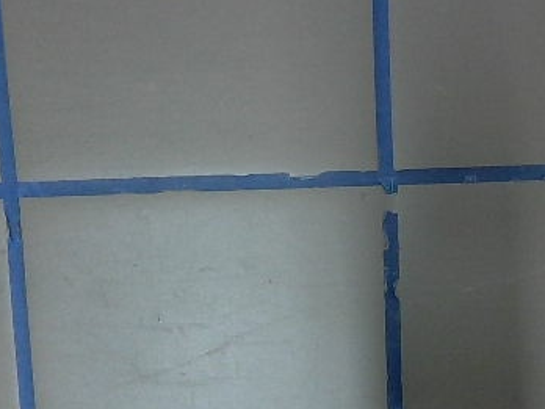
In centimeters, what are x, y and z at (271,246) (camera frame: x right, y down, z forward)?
(0.0, 2.7, 47.3)

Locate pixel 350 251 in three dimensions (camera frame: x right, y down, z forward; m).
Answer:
(0.050, 0.030, 0.467)

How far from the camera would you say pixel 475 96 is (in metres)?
0.454

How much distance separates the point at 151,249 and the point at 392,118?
0.176m

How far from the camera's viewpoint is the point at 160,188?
478 millimetres

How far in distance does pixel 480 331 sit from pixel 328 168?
14.6 centimetres

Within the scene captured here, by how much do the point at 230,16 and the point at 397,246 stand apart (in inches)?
7.02

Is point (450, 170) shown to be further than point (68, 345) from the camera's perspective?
No

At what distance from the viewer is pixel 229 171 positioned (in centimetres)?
47.3

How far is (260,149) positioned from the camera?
0.470 metres

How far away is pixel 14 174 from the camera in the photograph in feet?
1.599

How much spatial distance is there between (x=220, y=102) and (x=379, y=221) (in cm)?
12.6

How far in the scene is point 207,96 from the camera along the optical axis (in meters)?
0.472

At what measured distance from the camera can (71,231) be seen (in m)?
0.485

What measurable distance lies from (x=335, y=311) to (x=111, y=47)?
0.714 feet

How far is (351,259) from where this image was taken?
1.534 feet

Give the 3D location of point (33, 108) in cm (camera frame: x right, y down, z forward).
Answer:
(-14.9, -5.9, 48.4)

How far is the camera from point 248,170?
1.547 ft

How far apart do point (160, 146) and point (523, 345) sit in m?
0.269
